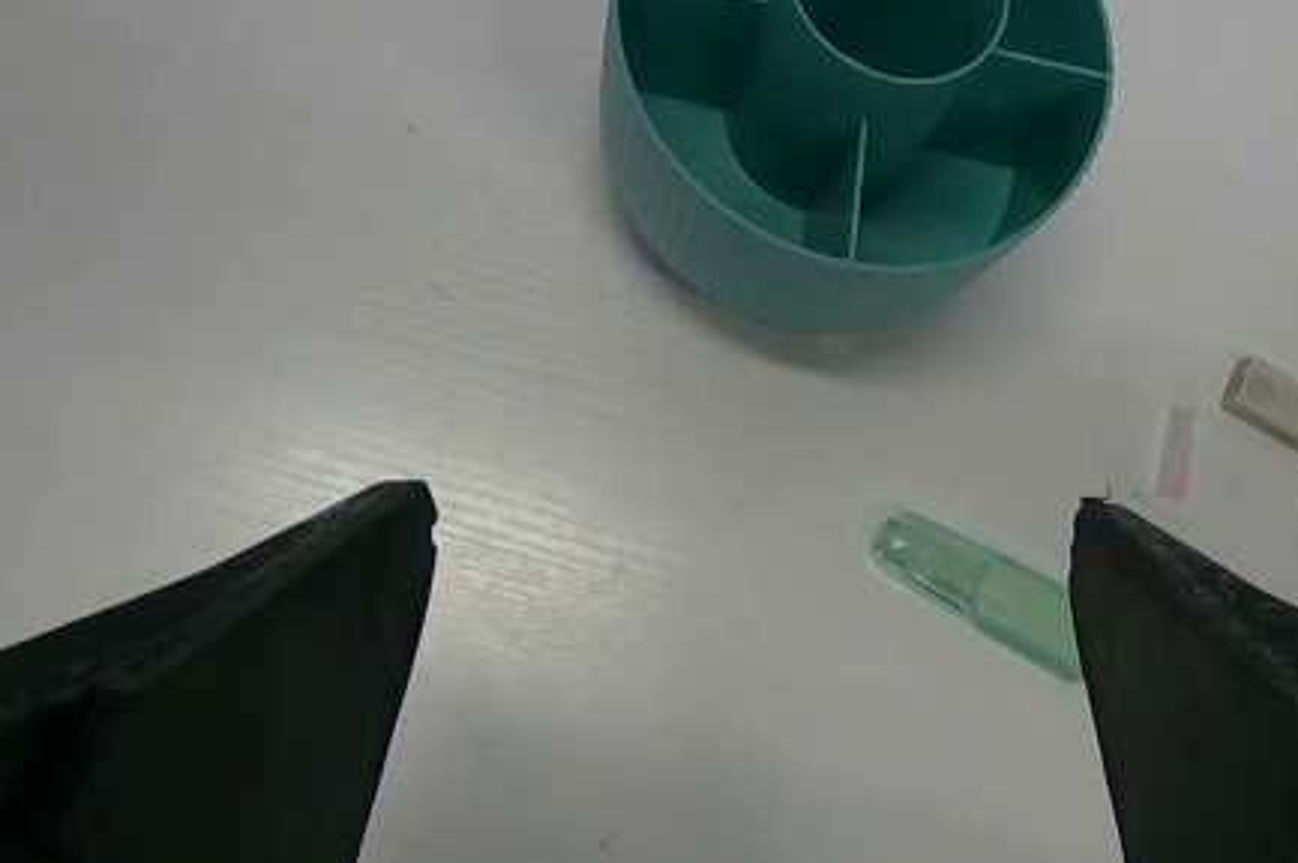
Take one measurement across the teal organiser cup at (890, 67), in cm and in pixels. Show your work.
Real span ≈ 15.1 cm
Edges: (604, 67), (1113, 67)
Span in pixels = 1113 − 604 = 509 px
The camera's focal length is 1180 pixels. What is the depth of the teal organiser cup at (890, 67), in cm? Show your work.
Distance = focal length × real span / span in pixels = 1180 × 15.1 / 509 = 35.0 cm
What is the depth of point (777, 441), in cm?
39.9
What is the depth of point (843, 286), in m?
0.331
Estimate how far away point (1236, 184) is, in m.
0.462
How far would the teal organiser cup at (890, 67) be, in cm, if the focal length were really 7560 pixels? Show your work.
Distance = focal length × real span / span in pixels = 7560 × 15.1 / 509 = 224.3 cm
